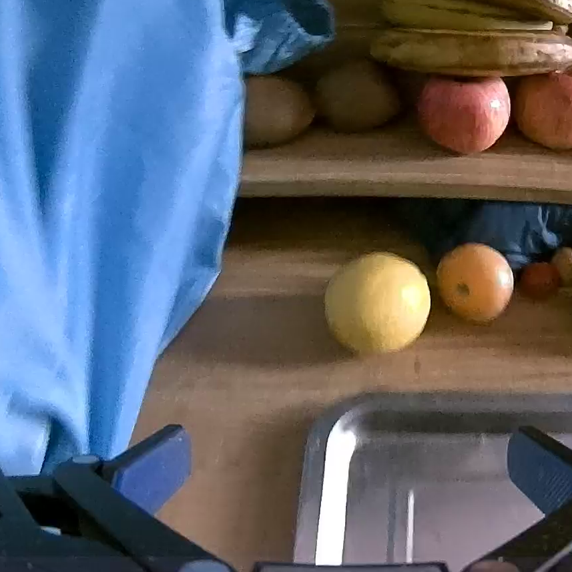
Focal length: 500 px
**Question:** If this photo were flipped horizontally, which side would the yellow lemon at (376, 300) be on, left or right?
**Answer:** left

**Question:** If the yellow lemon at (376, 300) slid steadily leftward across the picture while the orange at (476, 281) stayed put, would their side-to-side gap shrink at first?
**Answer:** no

